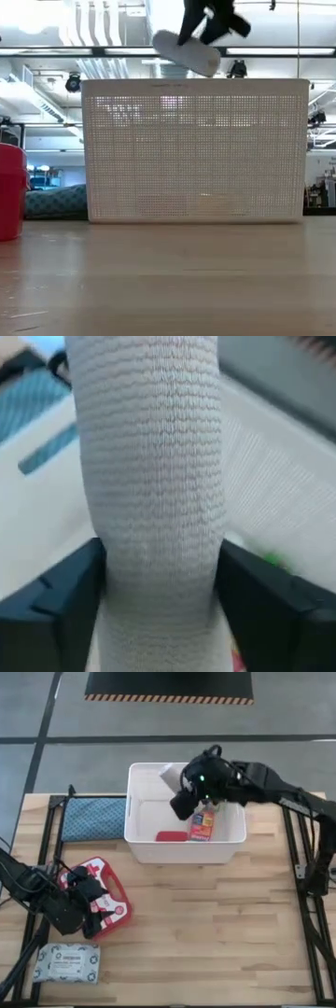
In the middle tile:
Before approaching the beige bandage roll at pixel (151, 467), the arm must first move one centimetre to the left and four centimetres up.
